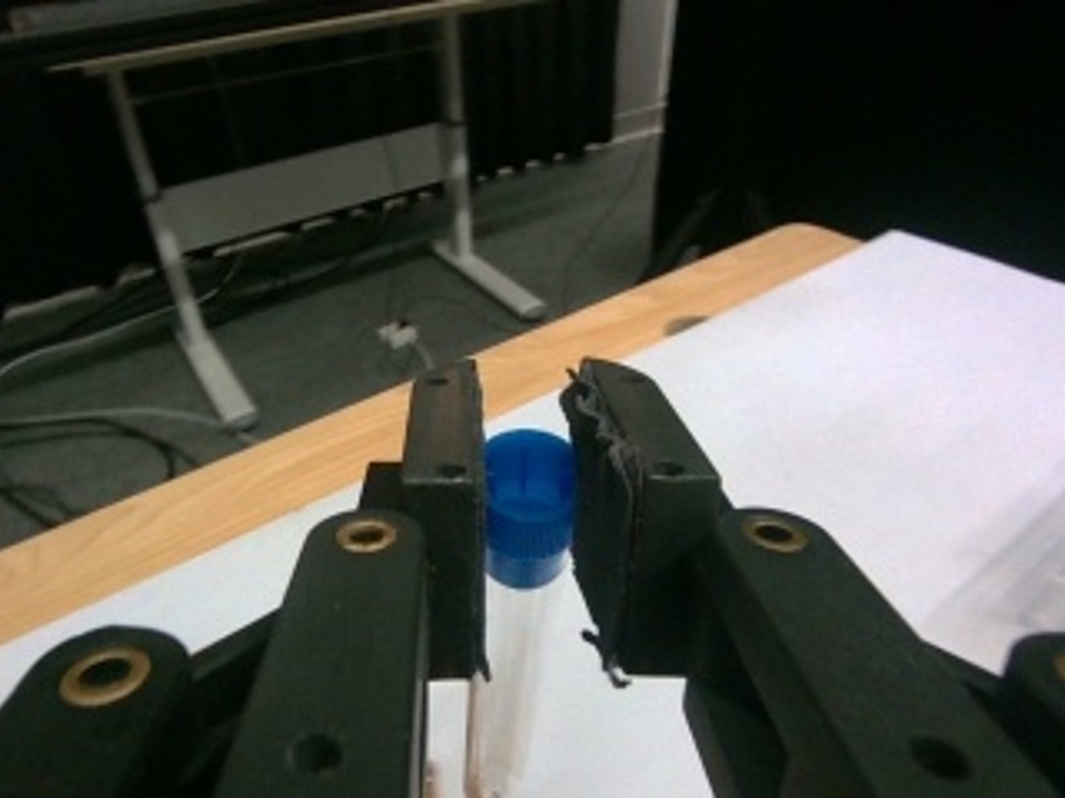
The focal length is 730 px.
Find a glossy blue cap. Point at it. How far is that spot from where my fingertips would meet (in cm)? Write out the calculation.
Where the fingertips would meet: pixel (520, 447), depth ≈ 11.4 cm
Glossy blue cap: pixel (530, 463), depth ≈ 9.3 cm
Forward = object depth - fingertip depth = 9.3 - 11.4 = -2.1 cm
Right of the fingertips ≈ 0.0 cm
Down from the fingertips ≈ 0.1 cm
Distance = sqrt(forward^2 + right^2 + down^2) = sqrt((-2.1)^2 + 0.0^2 + 0.1^2) = 2.1 cm
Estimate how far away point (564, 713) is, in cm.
31.1
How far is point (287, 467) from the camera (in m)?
0.480
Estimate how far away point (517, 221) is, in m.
2.250
